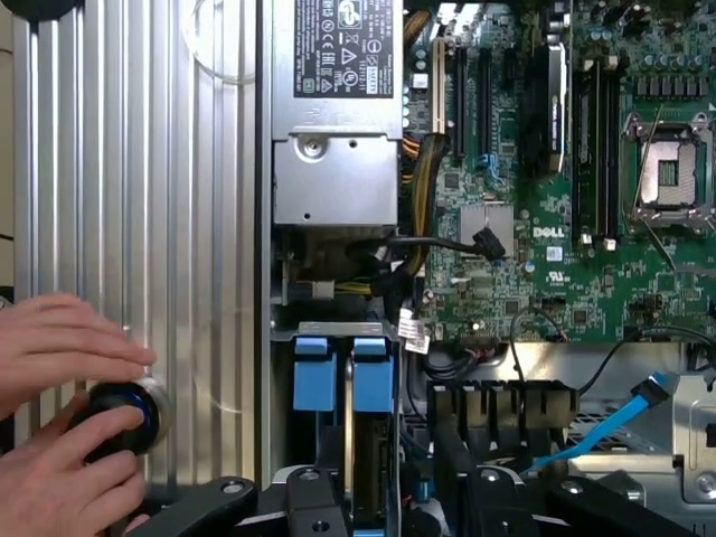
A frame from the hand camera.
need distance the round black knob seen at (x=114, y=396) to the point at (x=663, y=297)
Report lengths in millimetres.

about 472 mm

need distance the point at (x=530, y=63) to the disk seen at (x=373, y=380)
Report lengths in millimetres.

about 278 mm

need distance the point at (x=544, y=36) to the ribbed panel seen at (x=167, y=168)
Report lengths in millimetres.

about 332 mm

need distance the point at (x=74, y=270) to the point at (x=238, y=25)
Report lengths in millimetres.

about 269 mm

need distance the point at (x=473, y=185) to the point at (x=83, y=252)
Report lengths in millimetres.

about 355 mm

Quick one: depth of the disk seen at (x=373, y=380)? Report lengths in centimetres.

about 23.7 cm

